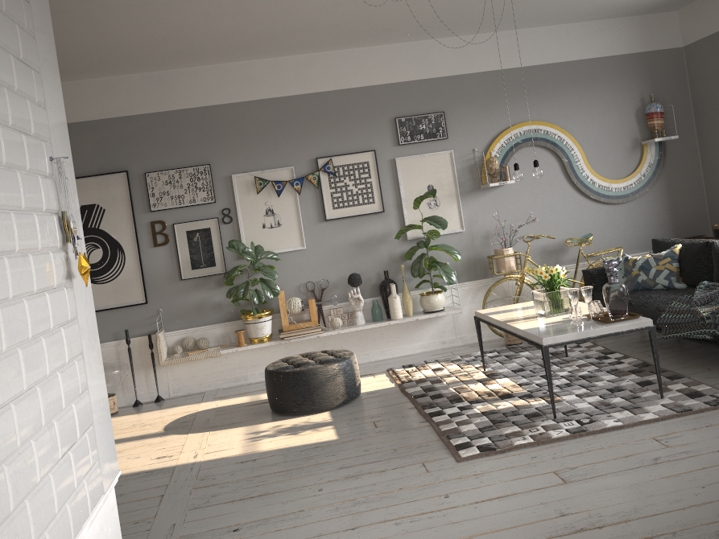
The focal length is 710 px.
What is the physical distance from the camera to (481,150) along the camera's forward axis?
6.94 m

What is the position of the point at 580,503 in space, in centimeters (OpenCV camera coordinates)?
(97, 103, 321)

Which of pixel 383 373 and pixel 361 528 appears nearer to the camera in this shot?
pixel 361 528

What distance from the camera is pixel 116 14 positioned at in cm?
477

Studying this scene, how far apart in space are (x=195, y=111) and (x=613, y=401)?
14.4 feet

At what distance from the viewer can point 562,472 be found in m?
3.58

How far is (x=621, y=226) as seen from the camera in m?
7.16

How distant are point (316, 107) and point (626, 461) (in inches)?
172

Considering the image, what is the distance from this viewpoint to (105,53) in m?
5.67

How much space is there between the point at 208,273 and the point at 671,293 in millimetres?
4016

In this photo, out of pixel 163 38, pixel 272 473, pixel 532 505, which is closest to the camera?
pixel 532 505

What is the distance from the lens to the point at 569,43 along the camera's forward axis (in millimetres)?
6986

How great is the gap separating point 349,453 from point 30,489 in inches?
106

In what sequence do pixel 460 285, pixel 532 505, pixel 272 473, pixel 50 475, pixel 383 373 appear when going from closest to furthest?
pixel 50 475 < pixel 532 505 < pixel 272 473 < pixel 383 373 < pixel 460 285

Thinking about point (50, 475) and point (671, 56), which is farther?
point (671, 56)

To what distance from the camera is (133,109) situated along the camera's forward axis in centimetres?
651

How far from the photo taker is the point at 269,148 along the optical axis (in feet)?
21.9

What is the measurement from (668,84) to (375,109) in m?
3.06

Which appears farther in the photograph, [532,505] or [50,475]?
[532,505]

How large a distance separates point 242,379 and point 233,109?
252cm

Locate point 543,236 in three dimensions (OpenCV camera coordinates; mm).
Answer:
(1837, -325, 7063)

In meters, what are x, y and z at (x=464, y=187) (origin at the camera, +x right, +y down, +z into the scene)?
(1.04, -0.81, 6.94)

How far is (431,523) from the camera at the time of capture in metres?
3.26
